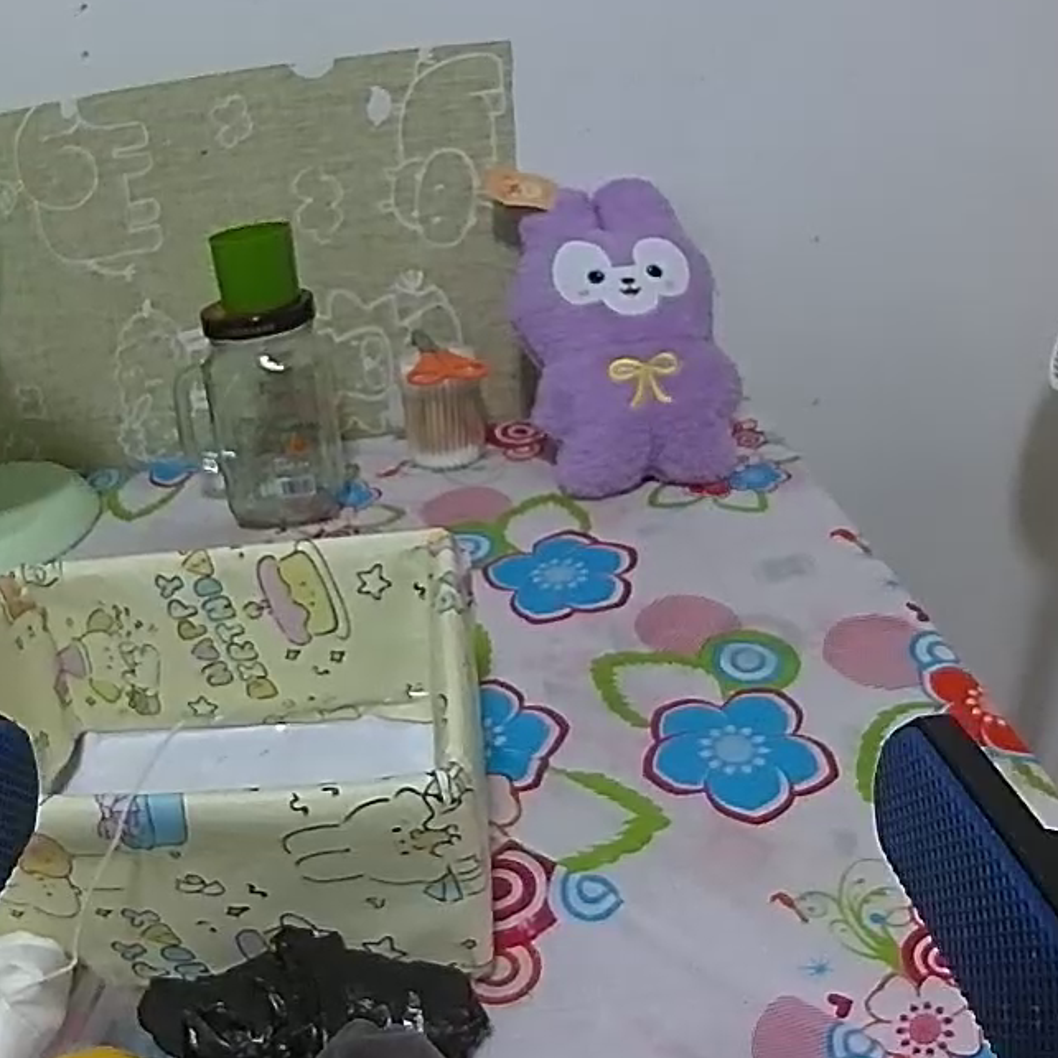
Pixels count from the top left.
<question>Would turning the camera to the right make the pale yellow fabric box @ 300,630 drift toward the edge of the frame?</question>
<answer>yes</answer>
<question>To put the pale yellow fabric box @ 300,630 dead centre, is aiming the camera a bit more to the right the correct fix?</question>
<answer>no</answer>
